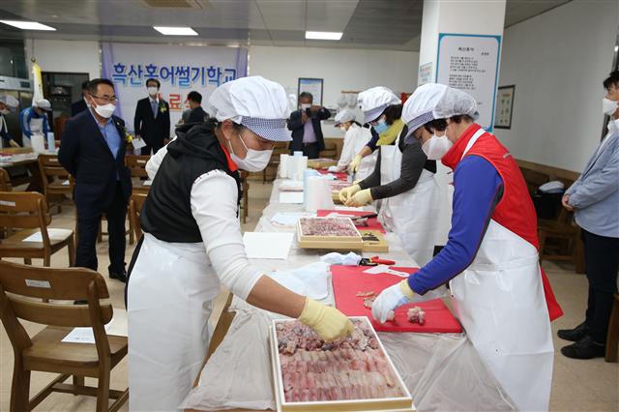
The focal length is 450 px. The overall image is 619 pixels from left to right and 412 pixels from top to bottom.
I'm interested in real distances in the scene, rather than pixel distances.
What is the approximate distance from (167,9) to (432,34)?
3501 millimetres

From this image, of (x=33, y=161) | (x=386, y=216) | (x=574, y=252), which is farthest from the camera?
(x=33, y=161)

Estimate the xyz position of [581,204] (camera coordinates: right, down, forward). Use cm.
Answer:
(163, -1, 269)

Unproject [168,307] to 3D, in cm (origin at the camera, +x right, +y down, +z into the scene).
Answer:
(-43, 31, 138)

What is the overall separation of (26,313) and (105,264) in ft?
8.38

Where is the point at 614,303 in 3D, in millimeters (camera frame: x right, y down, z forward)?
(1763, 562, 2598)

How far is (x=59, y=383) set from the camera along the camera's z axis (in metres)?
2.04

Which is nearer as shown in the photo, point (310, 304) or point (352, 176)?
point (310, 304)

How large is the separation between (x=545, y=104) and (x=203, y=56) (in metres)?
5.87

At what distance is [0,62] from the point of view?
7766 mm

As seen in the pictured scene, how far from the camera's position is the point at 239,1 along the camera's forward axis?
17.3 ft

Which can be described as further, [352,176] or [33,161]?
[33,161]

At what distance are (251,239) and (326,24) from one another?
16.7 ft

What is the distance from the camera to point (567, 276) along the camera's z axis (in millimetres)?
4176

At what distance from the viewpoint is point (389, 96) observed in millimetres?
2895

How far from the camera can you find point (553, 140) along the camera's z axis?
16.7ft

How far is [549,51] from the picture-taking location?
17.1ft

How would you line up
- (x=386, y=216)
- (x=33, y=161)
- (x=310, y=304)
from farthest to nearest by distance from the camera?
1. (x=33, y=161)
2. (x=386, y=216)
3. (x=310, y=304)

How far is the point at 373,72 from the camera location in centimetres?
865

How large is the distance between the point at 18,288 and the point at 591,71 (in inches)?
198

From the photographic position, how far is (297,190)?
3.51 metres

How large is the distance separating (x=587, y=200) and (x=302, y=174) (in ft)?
7.18

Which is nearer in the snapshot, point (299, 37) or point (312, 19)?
point (312, 19)
